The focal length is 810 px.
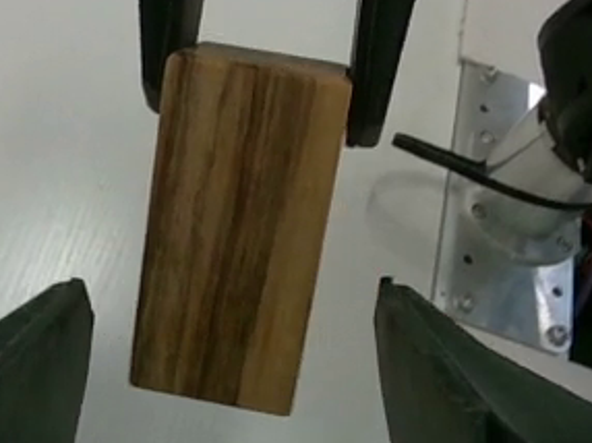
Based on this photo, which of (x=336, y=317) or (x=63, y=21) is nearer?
(x=336, y=317)

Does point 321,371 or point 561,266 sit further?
point 561,266

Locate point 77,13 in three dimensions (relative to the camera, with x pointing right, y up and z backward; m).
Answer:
(-0.134, 0.128, -0.491)

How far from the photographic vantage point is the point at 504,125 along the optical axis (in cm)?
55.3

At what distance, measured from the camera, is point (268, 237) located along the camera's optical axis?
13.3cm

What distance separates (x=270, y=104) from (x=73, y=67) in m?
0.374

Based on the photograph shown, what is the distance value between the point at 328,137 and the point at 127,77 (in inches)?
14.77

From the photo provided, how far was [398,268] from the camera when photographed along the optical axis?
1.569 feet

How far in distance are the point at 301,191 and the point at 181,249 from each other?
23mm

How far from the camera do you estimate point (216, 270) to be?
136mm

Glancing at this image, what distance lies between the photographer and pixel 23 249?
41.1 centimetres

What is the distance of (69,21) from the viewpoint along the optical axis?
48.6 centimetres

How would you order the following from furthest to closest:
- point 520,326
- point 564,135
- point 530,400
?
point 520,326, point 564,135, point 530,400

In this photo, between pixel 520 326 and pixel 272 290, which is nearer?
pixel 272 290

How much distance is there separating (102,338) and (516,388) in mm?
333

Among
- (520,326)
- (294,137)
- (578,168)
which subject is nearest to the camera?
(294,137)

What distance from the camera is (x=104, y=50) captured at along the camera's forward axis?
1.589 ft

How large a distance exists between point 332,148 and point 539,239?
1.287 feet

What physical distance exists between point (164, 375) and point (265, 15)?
0.430m

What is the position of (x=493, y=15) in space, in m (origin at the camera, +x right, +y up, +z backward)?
(0.148, 0.154, -0.609)

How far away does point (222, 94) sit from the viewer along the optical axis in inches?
5.01

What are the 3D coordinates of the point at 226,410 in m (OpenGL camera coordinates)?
(-0.035, -0.094, -0.405)

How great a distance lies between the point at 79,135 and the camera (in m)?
0.452
